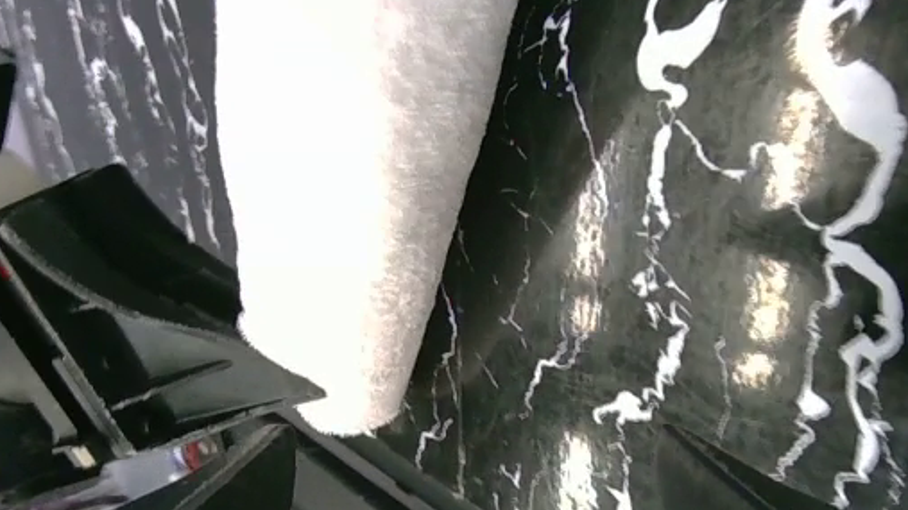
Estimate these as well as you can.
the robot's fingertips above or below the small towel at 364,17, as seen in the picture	below
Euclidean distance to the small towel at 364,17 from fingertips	3.9 inches
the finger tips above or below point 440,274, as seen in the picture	below
